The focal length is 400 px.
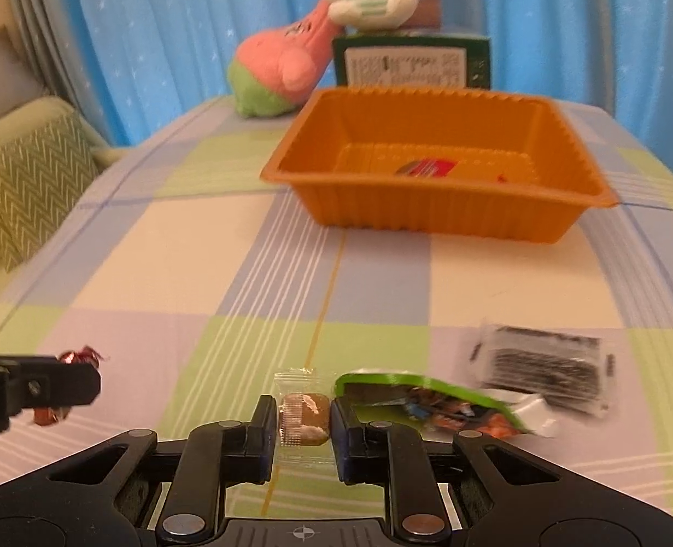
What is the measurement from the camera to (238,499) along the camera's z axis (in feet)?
0.576

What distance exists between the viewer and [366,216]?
0.327 metres

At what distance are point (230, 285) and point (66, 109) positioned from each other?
1.296 m

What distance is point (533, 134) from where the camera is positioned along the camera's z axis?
400mm

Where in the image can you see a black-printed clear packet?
(542, 364)

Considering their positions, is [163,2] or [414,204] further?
[163,2]

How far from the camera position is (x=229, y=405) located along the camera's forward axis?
0.221 metres

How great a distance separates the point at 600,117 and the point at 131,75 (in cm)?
127.6

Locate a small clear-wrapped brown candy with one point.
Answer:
[304, 413]

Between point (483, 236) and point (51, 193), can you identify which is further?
point (51, 193)

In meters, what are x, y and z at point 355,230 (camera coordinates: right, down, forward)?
(0.016, -0.036, 0.343)

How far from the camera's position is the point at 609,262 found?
28.8 cm

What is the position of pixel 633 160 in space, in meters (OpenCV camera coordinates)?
(0.407, -0.162, 0.435)

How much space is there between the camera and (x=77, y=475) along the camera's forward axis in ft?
0.207

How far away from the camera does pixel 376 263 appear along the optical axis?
308 mm

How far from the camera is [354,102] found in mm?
435

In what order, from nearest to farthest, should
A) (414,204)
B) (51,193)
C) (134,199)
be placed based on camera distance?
(414,204) → (134,199) → (51,193)

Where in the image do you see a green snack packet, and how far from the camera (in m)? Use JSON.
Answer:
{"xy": [435, 397], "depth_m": 0.183}

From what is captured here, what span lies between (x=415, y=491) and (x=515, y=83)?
0.893m

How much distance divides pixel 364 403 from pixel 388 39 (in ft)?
1.460
